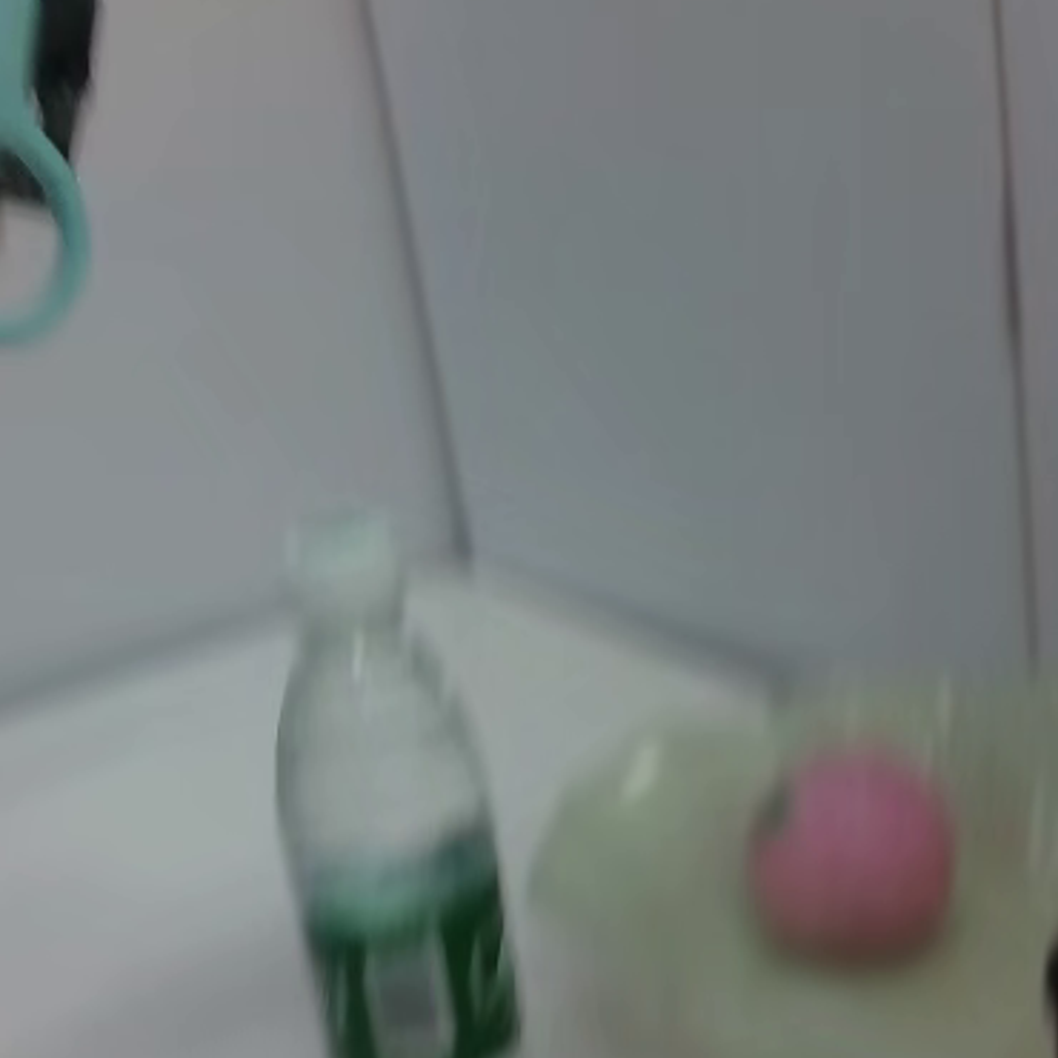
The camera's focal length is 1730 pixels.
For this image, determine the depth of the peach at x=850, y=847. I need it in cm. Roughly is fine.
The peach at x=850, y=847 sits about 53 cm away.

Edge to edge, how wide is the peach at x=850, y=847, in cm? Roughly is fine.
About 6 cm.

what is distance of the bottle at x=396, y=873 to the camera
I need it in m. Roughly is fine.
Depth: 0.47 m.

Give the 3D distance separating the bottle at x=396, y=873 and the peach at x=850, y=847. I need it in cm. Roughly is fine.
Roughly 16 cm in a straight line.

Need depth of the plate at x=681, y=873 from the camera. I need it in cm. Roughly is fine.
That's 59 cm.

